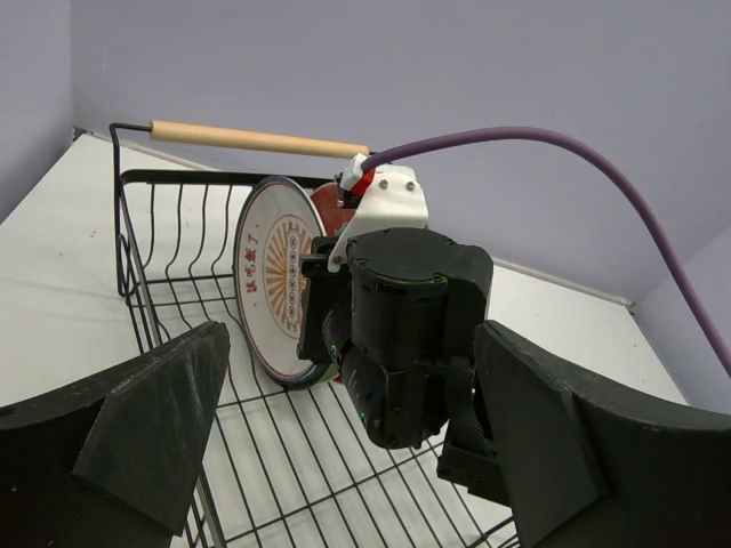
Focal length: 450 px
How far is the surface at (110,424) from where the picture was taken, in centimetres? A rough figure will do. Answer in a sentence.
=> The surface at (110,424) lies at roughly 8 centimetres from the camera.
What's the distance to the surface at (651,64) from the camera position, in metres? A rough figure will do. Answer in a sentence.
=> In this image, the depth of the surface at (651,64) is roughly 0.67 metres.
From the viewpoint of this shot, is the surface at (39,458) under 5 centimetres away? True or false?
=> false
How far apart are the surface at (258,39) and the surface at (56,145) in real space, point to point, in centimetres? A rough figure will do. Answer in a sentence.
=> Measured in 3D, the distance from the surface at (258,39) to the surface at (56,145) is 34 centimetres.
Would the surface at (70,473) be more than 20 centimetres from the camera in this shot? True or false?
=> false
